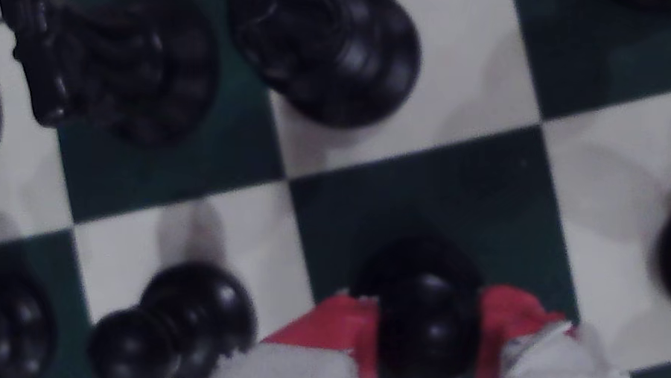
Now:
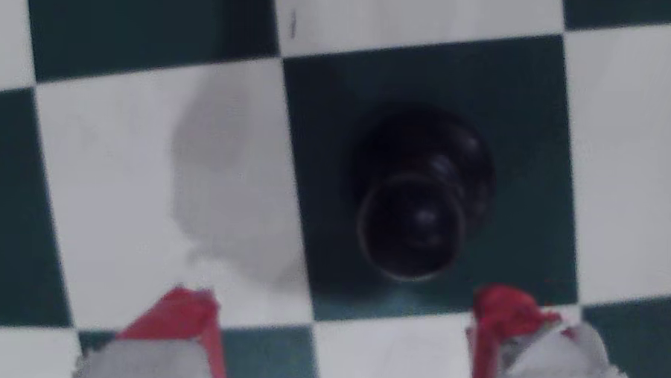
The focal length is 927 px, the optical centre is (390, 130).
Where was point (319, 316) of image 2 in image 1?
out of view
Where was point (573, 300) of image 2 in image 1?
out of view
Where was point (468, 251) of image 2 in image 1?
out of view
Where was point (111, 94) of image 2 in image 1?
out of view
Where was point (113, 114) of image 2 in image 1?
out of view
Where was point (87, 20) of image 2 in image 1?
out of view
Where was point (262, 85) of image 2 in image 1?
out of view
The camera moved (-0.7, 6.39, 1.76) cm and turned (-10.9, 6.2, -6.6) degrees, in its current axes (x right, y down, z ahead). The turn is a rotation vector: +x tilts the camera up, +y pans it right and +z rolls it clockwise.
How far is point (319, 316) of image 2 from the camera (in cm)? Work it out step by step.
Same point in image 1: out of view, so can't triangulate
Depth: about 12.7 cm
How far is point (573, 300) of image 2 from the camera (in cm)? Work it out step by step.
Same point in image 1: out of view, so can't triangulate
Depth: about 12.3 cm
